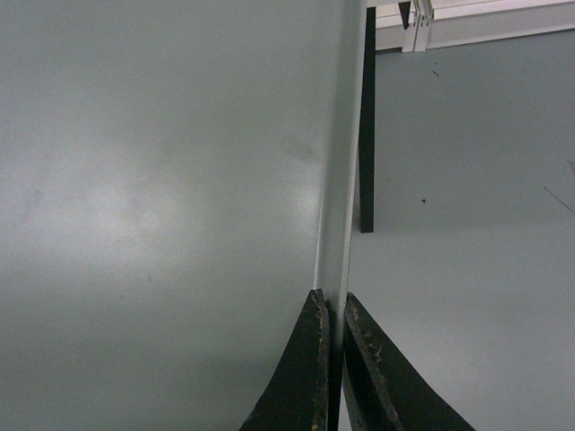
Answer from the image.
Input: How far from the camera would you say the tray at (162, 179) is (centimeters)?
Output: 12.2cm.
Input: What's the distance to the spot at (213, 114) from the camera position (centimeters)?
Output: 12.6cm.
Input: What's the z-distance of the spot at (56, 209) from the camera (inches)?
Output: 4.9in.
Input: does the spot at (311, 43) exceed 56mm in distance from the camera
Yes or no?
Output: Yes.
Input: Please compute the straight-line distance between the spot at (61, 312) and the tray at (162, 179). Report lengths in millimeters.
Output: 53mm.
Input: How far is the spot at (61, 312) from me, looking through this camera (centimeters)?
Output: 11.4cm.
